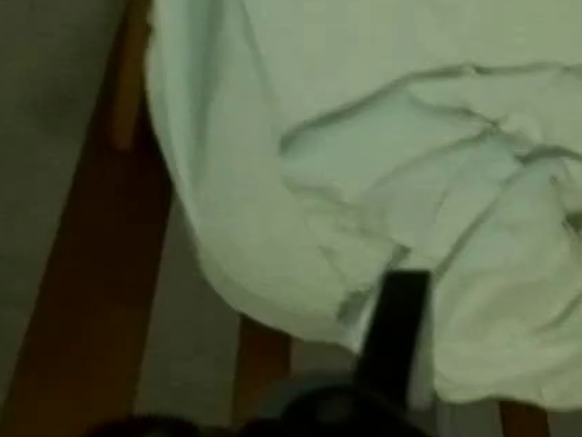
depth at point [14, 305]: 1867 millimeters.
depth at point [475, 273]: 567 millimeters.
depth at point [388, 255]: 615 millimeters.
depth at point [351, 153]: 563 millimeters.
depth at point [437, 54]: 524 millimeters.
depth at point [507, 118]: 536 millimeters.
